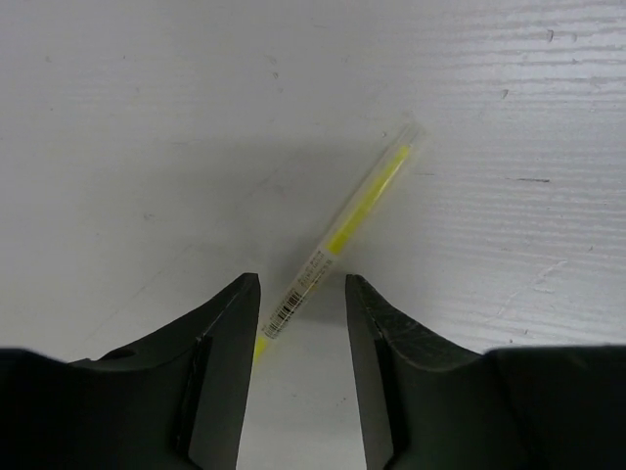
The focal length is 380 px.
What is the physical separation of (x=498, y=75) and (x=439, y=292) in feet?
0.244

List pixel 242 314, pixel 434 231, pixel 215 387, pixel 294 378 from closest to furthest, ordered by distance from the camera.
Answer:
pixel 215 387
pixel 242 314
pixel 434 231
pixel 294 378

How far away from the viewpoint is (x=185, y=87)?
5.69 inches

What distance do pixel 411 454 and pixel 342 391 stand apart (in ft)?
0.345

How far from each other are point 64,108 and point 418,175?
0.487 feet

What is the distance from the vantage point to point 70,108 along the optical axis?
15.9 centimetres

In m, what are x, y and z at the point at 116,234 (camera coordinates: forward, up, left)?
(0.170, 0.003, 0.089)

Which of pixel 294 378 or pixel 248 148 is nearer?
pixel 248 148

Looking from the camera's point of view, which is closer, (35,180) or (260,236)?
(260,236)

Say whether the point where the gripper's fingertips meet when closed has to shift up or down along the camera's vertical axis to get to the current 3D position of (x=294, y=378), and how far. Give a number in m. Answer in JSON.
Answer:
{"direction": "down", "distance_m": 0.043}

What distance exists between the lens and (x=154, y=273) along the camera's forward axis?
170 mm

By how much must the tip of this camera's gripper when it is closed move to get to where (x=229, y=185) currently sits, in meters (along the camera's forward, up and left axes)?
(0.001, 0.038, 0.028)

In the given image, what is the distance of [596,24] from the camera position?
4.30 inches

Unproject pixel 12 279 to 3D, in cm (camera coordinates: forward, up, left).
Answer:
(19.3, -2.0, 15.5)

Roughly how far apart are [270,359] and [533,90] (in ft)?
0.459

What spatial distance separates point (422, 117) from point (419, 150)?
0.41 inches

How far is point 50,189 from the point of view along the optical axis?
0.173m

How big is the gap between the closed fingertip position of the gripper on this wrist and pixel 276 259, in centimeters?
1.4

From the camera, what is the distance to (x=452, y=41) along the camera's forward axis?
4.68 inches

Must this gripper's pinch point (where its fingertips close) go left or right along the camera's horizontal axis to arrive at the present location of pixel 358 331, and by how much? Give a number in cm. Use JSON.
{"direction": "right", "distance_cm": 1.8}

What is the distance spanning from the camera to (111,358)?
69 millimetres

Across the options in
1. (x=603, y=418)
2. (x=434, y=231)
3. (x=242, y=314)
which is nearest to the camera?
(x=603, y=418)

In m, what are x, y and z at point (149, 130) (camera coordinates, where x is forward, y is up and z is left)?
(0.153, 0.044, 0.067)

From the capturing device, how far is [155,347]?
0.078 m

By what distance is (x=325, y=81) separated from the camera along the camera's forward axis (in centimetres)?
13.1

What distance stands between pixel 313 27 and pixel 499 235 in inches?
3.72

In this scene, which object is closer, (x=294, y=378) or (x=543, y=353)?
(x=543, y=353)
